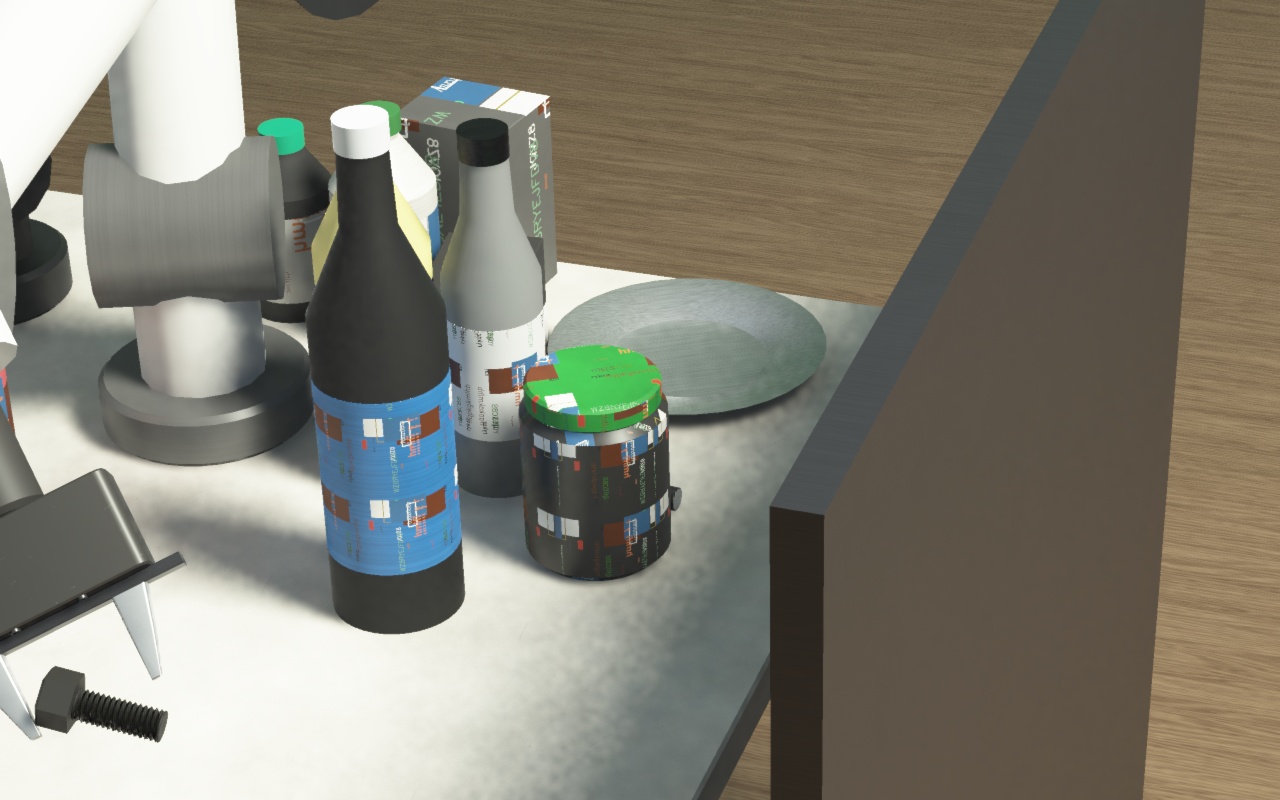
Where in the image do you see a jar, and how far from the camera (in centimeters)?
(595, 462), 160.1 centimeters

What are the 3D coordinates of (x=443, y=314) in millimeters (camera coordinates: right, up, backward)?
(-106, 46, -1540)

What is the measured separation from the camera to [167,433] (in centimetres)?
175.5

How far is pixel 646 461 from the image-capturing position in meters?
1.61

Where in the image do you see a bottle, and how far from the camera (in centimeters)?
[489, 314], 166.5 centimeters

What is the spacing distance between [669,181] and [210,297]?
5.923 feet

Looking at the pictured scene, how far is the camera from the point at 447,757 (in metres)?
1.51

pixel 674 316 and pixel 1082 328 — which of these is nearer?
pixel 1082 328

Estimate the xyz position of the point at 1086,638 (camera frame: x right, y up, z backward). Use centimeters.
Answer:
(26.0, -13.9, -166.8)

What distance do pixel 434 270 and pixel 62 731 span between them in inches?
22.47

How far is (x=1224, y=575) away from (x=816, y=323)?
99.0 centimetres

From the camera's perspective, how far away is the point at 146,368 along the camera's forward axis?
70.16 inches

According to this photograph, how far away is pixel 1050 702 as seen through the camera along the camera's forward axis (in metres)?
1.57

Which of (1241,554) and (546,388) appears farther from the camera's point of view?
(1241,554)

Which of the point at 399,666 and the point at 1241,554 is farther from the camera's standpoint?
the point at 1241,554

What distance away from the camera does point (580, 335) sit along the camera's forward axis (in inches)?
73.92

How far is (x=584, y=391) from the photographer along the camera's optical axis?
1608 mm

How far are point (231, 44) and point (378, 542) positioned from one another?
0.34 m

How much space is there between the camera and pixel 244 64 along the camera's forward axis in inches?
151.71
